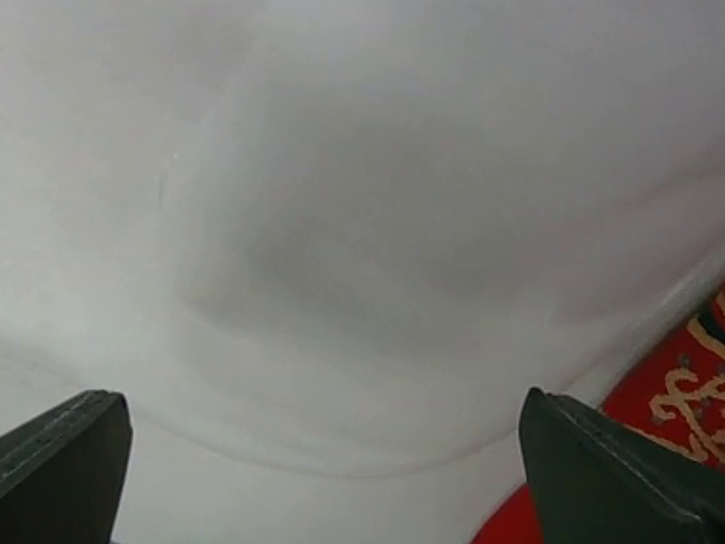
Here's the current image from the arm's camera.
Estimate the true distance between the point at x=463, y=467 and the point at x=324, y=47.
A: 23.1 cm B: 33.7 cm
A: 23.1 cm
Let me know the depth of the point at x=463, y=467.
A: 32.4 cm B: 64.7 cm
A: 32.4 cm
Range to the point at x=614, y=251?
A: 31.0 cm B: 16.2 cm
B: 16.2 cm
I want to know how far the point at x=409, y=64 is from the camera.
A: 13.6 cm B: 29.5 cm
A: 13.6 cm
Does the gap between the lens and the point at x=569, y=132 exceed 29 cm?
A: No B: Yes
A: No
